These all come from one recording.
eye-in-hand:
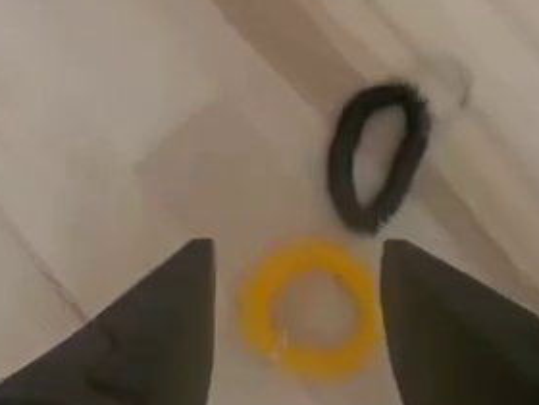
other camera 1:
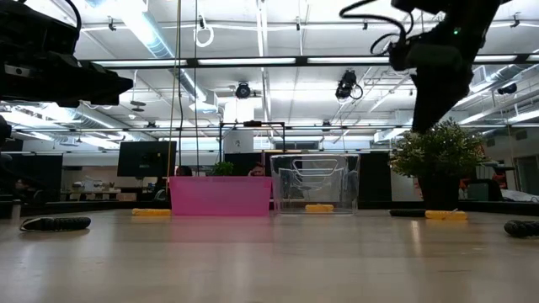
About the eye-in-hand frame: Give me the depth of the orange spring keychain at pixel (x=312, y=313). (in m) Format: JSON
{"estimate_m": 0.240}
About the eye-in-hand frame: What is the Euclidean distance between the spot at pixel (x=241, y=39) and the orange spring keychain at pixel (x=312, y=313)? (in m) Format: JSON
{"estimate_m": 0.109}
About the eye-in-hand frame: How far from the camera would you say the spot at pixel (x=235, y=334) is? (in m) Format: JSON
{"estimate_m": 0.236}
